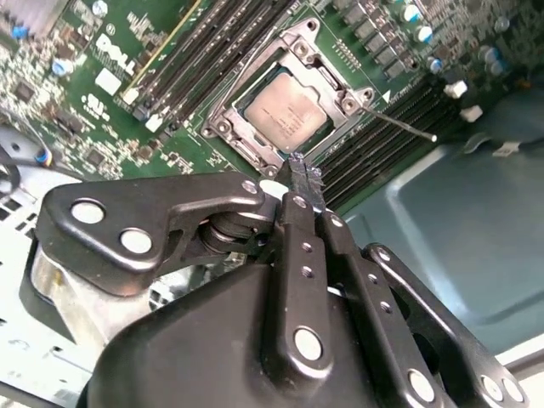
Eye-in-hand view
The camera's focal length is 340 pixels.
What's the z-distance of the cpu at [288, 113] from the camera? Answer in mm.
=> 218
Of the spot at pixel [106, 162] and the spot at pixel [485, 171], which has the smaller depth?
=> spot at pixel [485, 171]
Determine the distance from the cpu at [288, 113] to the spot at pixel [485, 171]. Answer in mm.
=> 123
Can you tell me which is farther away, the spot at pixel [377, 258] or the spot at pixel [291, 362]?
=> spot at pixel [377, 258]
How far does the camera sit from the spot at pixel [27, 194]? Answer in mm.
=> 277
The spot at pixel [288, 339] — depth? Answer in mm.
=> 62
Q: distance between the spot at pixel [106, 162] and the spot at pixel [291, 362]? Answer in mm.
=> 232
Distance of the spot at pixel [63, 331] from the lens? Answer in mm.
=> 80
